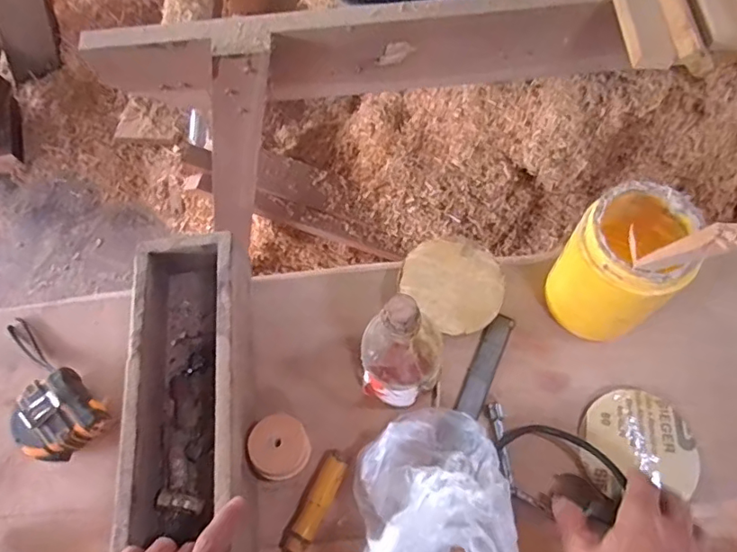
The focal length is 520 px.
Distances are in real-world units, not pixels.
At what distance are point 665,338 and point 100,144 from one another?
169.5cm

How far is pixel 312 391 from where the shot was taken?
0.506 metres

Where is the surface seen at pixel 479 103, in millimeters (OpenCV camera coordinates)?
(240, -372, 1122)

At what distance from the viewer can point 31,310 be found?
0.569m

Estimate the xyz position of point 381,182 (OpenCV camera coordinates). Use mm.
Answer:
(31, -224, 1247)

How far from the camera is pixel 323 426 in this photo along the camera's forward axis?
1.629ft

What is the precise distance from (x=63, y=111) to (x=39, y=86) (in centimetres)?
17.0

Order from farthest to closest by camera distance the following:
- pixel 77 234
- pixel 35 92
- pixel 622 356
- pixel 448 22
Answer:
pixel 35 92 > pixel 77 234 > pixel 448 22 > pixel 622 356

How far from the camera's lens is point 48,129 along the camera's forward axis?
1.673 m

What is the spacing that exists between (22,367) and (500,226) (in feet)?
3.096

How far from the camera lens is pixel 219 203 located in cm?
97.4

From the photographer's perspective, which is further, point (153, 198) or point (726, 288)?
point (153, 198)

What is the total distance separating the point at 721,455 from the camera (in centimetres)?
46.0

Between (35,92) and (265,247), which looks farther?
(35,92)

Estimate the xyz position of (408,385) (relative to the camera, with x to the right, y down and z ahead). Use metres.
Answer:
(0.033, 0.088, 0.422)

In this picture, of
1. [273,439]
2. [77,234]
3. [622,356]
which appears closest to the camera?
[273,439]

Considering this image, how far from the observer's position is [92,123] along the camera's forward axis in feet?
5.556

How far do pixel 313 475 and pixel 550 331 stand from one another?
269 mm

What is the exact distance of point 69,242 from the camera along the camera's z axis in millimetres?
1522

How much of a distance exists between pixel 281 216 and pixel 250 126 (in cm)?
39.4

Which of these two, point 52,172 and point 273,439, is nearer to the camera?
point 273,439

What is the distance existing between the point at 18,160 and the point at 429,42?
4.731 feet

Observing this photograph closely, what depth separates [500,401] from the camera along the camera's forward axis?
496mm
